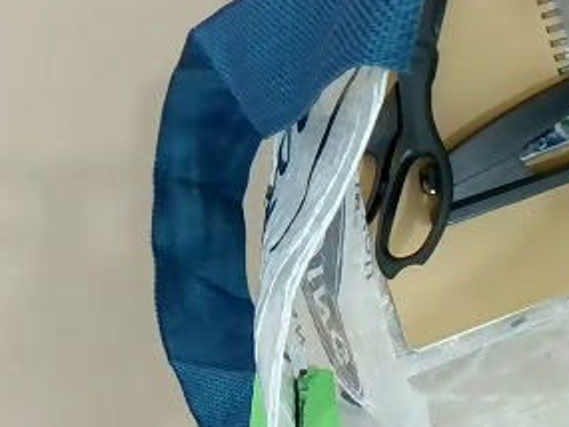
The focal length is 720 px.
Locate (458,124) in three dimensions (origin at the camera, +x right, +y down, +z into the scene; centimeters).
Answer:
(9.1, -4.6, 36.8)

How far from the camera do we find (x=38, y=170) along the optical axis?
37.3 cm

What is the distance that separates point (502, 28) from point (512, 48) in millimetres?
13

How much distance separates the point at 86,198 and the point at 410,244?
172 mm

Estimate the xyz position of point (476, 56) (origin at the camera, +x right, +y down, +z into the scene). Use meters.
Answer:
(0.103, -0.084, 0.373)

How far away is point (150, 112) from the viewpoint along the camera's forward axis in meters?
0.378

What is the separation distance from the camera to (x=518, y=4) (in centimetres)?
37.4

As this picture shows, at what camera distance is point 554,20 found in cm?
36.9

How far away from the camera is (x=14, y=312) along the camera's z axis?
14.77 inches

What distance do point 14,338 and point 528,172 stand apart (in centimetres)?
29.1

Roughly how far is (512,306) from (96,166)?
0.800ft

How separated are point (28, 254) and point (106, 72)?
10.6 cm

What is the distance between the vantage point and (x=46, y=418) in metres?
0.380

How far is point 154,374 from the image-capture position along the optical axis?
38.5 centimetres

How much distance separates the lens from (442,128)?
1.205 feet

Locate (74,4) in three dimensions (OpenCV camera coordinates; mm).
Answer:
(-114, -112, 370)

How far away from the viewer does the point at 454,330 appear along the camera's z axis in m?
0.399

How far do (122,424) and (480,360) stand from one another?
0.656ft
